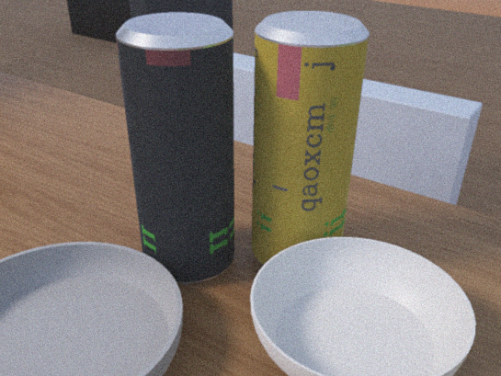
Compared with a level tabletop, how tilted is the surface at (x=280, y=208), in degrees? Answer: 90
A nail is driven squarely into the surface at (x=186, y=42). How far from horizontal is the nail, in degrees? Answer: 44
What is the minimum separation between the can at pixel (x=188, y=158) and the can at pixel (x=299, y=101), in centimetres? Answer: 1.0
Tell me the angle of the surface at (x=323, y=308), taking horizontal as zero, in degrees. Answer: 0
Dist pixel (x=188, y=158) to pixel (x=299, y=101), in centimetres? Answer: 5.7
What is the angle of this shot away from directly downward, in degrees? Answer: 60
